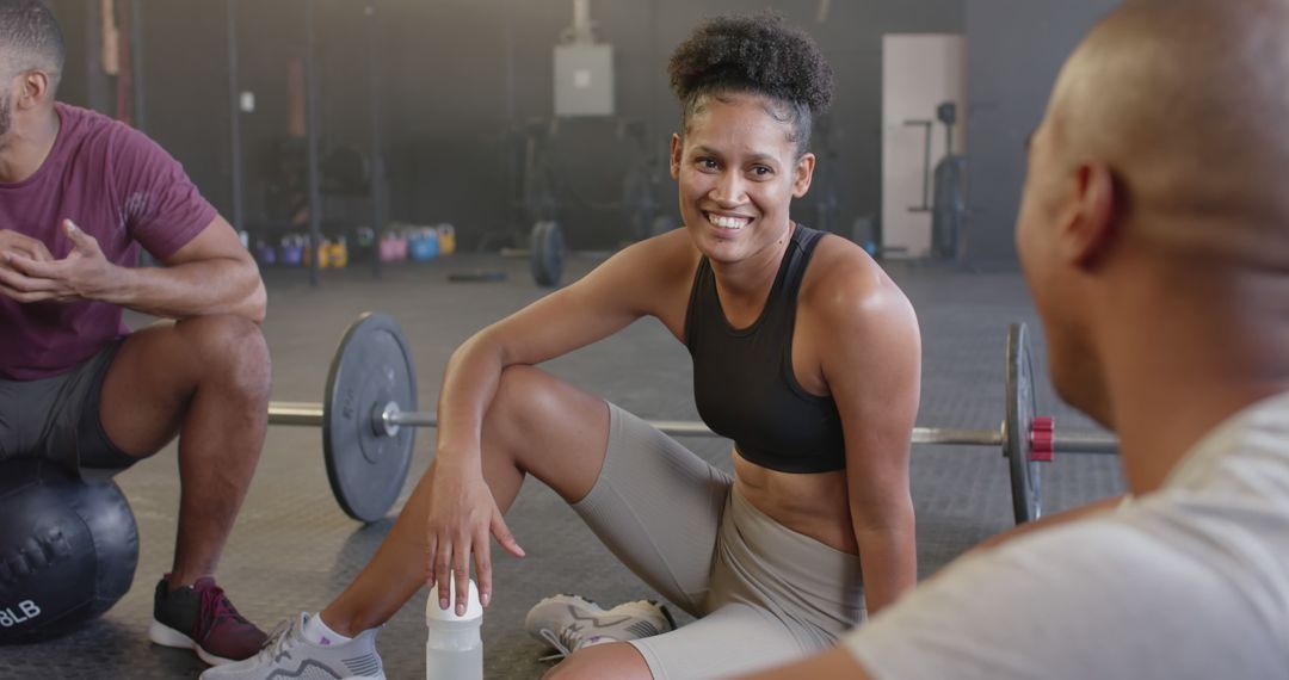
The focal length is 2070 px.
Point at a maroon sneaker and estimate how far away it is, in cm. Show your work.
Pixel: (203, 622)
Opposite edges: (152, 600), (258, 648)
Span in pixels = sqrt((258 - 152)^2 + (648 - 600)^2) = 116 px
Actual span: about 20.3 cm
Distance = focal length * actual span / span in pixels = 2070 * 20.3 / 116 = 362.2 cm
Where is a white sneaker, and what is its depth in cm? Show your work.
Pixel: (593, 622)
Opposite edges: (524, 625), (674, 619)
Span in pixels = sqrt((674 - 524)^2 + (625 - 619)^2) = 150 px
Actual span: about 26.0 cm
Distance = focal length * actual span / span in pixels = 2070 * 26.0 / 150 = 358.8 cm
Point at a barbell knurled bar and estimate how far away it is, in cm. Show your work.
Pixel: (390, 384)
Opposite edges: (269, 416), (1112, 442)
Span in pixels = sqrt((1112 - 269)^2 + (442 - 416)^2) = 843 px
Actual span: about 177.8 cm
Distance = focal length * actual span / span in pixels = 2070 * 177.8 / 843 = 436.6 cm
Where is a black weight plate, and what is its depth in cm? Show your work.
Pixel: (353, 412)
Opposite edges: (361, 520), (374, 314)
Span in pixels = sqrt((374 - 361)^2 + (520 - 314)^2) = 206 px
Actual span: about 43.9 cm
Distance = focal length * actual span / span in pixels = 2070 * 43.9 / 206 = 441.1 cm
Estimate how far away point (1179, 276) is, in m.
1.990
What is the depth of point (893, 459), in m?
3.047
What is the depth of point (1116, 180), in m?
2.005
